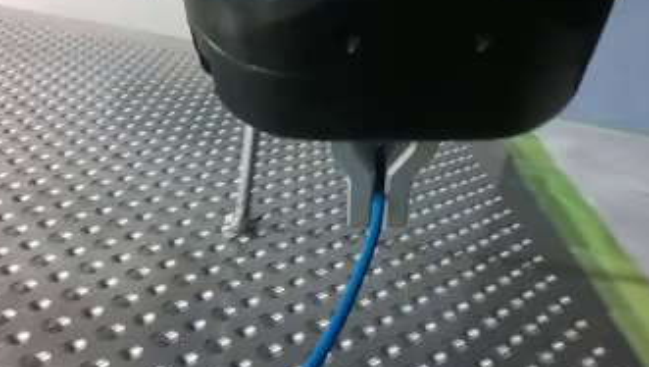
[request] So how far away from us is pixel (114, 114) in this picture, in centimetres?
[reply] about 43.0 centimetres
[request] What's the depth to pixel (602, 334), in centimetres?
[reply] about 28.8 centimetres
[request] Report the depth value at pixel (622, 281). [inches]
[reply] about 13.5 inches
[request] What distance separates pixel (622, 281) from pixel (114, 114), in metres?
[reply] about 0.350 metres
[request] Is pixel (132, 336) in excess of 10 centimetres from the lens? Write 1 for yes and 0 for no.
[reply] 1
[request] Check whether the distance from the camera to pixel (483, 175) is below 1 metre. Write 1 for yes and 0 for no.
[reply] 1
